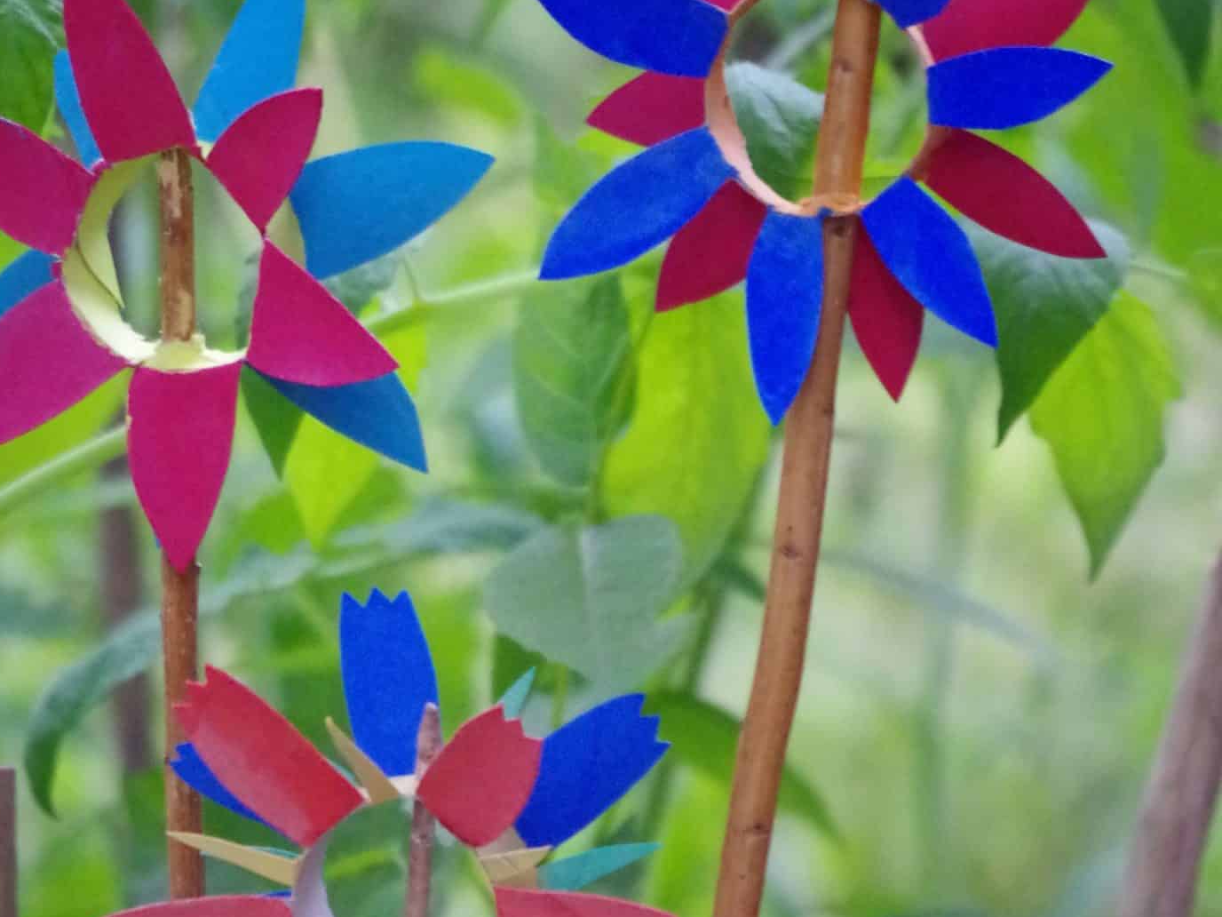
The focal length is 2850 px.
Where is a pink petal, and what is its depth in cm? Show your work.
Pixel: (182, 450)
Endpoints: (173, 565), (186, 372)
Apparent span = sqrt((186 - 173)^2 + (565 - 372)^2) = 193 px
Actual span: about 3.8 cm
Distance from the camera = focal length * actual span / apparent span = 2850 * 3.8 / 193 = 56.1 cm
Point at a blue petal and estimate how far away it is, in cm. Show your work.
Pixel: (782, 306)
Endpoints: (774, 424), (785, 211)
Apparent span = sqrt((785 - 774)^2 + (424 - 211)^2) = 213 px
Actual span: about 4.3 cm
Distance from the camera = focal length * actual span / apparent span = 2850 * 4.3 / 213 = 57.5 cm
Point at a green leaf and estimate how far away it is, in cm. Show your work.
Pixel: (1109, 418)
Endpoints: (1090, 572), (1128, 293)
Apparent span = sqrt((1128 - 1090)^2 + (572 - 293)^2) = 282 px
Actual span: about 6.7 cm
Distance from the camera = focal length * actual span / apparent span = 2850 * 6.7 / 282 = 67.7 cm
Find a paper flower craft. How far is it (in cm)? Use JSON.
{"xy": [710, 145], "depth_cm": 58.3}
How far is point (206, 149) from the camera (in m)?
0.573
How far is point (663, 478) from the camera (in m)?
0.692
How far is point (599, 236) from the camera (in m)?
0.579
